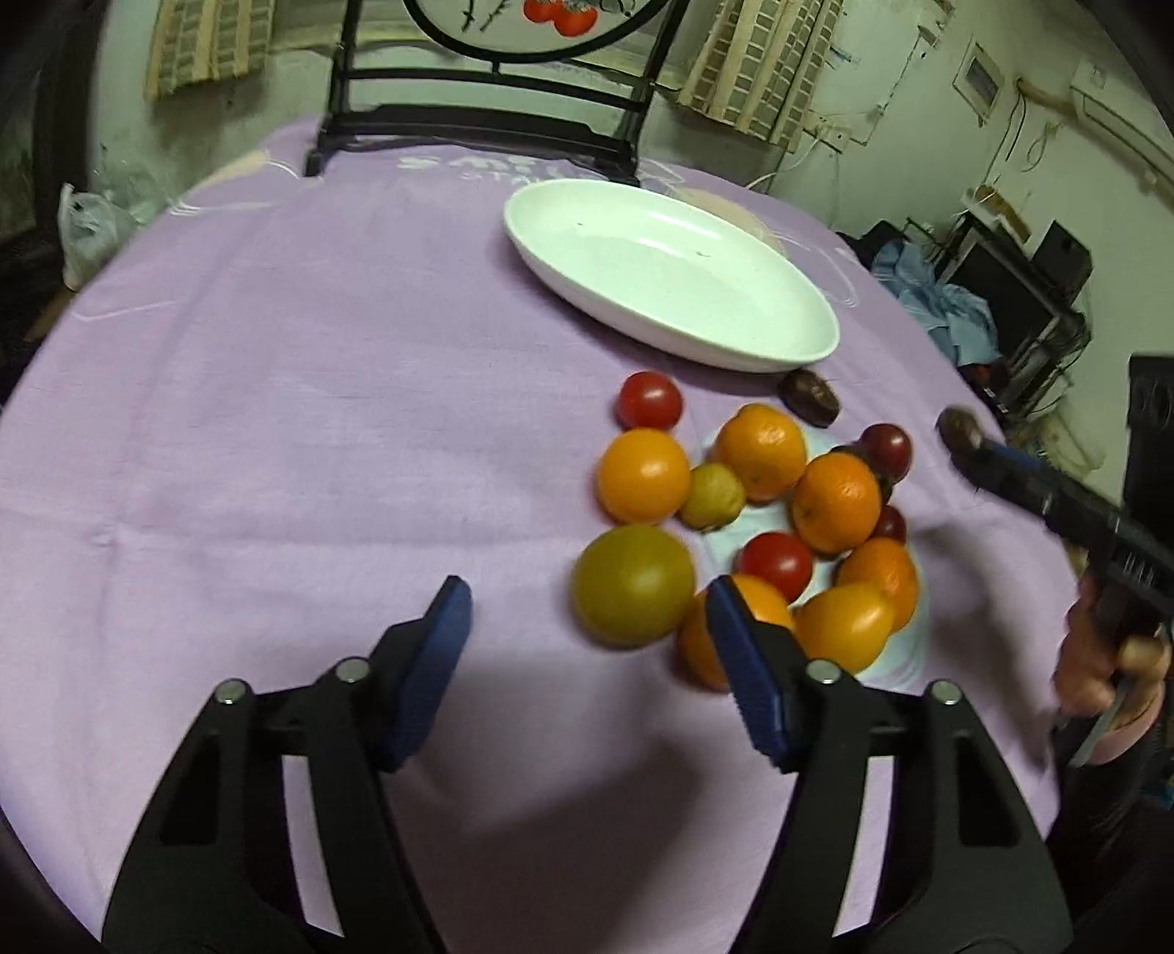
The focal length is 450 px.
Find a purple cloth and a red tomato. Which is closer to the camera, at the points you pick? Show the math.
Purple cloth: pixel (320, 398), depth: about 16.4 cm
Red tomato: pixel (650, 398), depth: about 19.4 cm
Depths: 16.4 < 19.4
Closer: purple cloth
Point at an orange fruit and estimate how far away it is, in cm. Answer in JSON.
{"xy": [760, 442], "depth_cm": 17.8}
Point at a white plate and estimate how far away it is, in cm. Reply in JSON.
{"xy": [654, 266], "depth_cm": 32.1}
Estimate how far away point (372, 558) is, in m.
0.135
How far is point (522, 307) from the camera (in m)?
0.240
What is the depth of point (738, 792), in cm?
11.7
